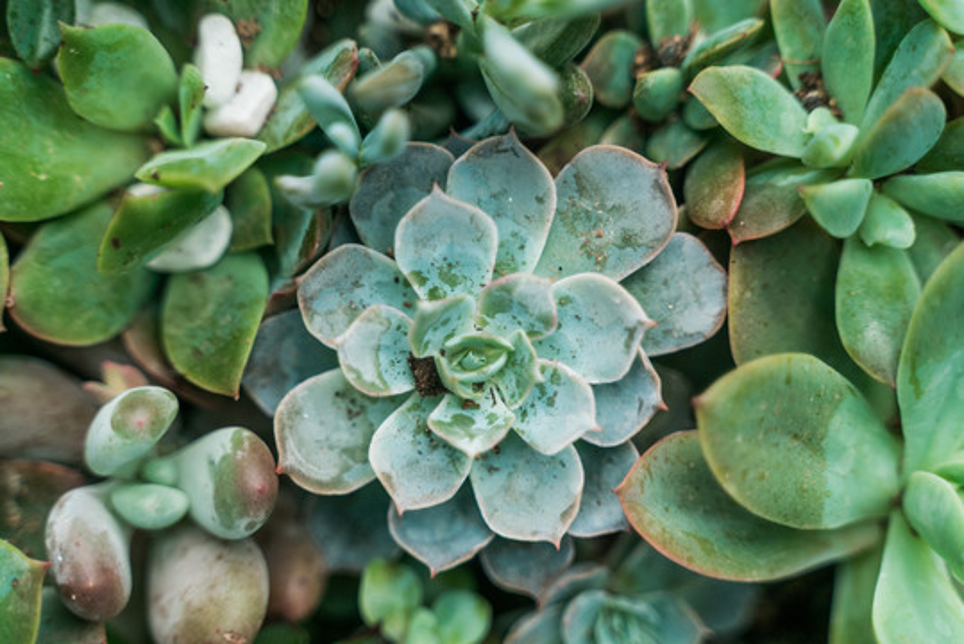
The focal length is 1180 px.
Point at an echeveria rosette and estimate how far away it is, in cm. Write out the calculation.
Position in the image: (494, 342)
Edges: (347, 492), (655, 167)
Size in the image = √((655 − 347)² + (492 − 167)²) = 448 px
Actual size ≈ 9.8 cm
Distance from the camera = focal length × actual size ÷ size in the image = 1180 × 9.8 ÷ 448 = 25.8 cm
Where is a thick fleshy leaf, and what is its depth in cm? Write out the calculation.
Position in the image: (721, 521)
Edges: (621, 483), (861, 550)
Size in the image = √((861 − 621)² + (550 − 483)²) = 249 px
Actual size ≈ 5.6 cm
Distance from the camera = focal length × actual size ÷ size in the image = 1180 × 5.6 ÷ 249 = 26.5 cm
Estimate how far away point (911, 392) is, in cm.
26.5
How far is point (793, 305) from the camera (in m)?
0.28
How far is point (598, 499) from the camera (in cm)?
26.9
